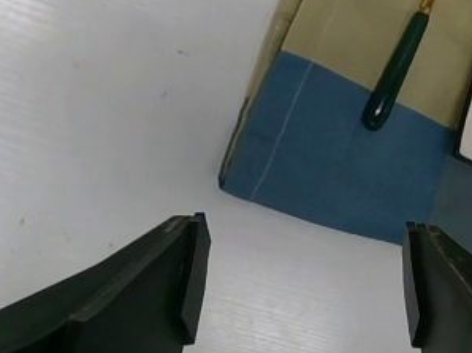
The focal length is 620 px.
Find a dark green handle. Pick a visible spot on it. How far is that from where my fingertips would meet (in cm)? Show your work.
Where the fingertips would meet: pixel (300, 233), depth ≈ 14.9 cm
Dark green handle: pixel (387, 87), depth ≈ 40.9 cm
Forward = object depth - fingertip depth = 40.9 - 14.9 = 26.0 cm
Right of the fingertips ≈ 4.6 cm
Down from the fingertips ≈ -6.7 cm
Straight-line distance = √(forward² + right² + down²) = √(26.0² + 4.6² + (-6.7)²) = 27.2 cm
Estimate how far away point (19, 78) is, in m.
0.338
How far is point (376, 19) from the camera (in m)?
0.399
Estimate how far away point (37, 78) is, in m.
0.341
